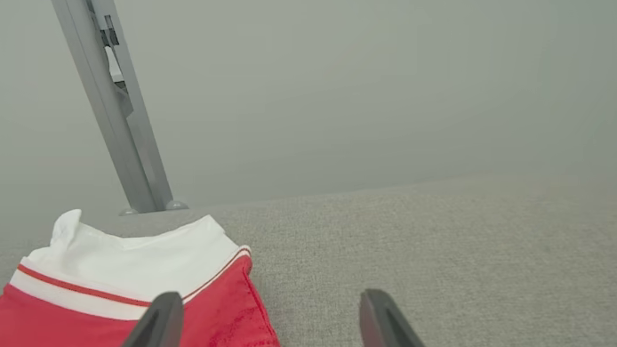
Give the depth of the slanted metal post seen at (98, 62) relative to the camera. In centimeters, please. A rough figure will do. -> about 59 cm
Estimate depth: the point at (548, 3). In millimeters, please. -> about 566 mm
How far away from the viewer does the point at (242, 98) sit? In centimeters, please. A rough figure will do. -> about 62 cm
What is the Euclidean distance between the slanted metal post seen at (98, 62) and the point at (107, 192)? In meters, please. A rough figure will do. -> about 0.19 m
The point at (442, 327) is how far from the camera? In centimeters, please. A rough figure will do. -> about 20 cm
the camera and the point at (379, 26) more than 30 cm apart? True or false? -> true
